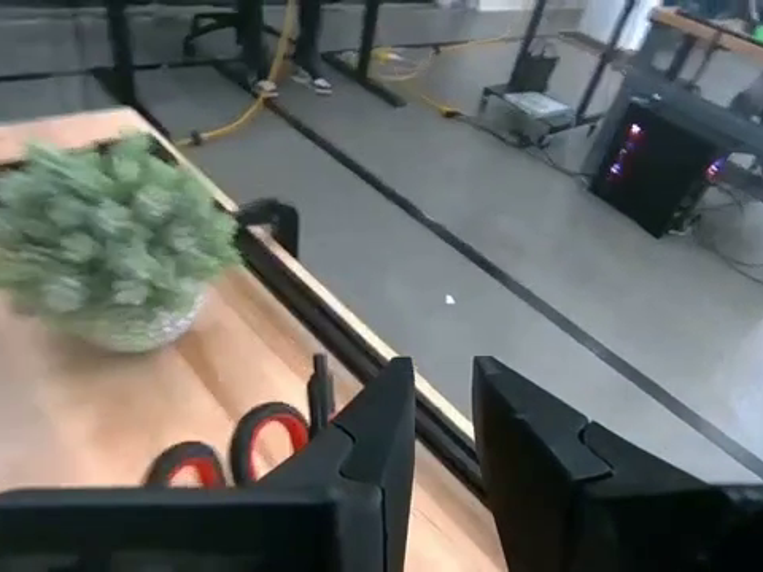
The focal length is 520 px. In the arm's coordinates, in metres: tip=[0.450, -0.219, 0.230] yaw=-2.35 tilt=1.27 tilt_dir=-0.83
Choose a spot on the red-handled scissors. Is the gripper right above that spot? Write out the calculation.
Red-handled scissors: at (191, 453)
Where the gripper would land: below the picture
Error right in the picture ≈ -0.070 m
Error up in the picture ≈ 0.029 m
Picture right, in the arm's axes = (cos(yaw), sin(yaw)) = (cos(-2.35), sin(-2.35)) = (-0.703, -0.711)
Picture up, in the arm's axes = (-sin(yaw), cos(yaw)) = (0.711, -0.703)
Move = error right * picture right + error up * picture up = -0.070 * (-0.703, -0.711) + 0.029 * (0.711, -0.703) = (0.070, 0.029) m
New position = tip + move = (0.450, -0.219) + (0.070, 0.029) = (0.520, -0.190) m
Length of the move = sqrt(0.070^2 + 0.029^2) = 0.076 m
Lined up (within 0.02 m)? 0.076 >= 0.02, so no
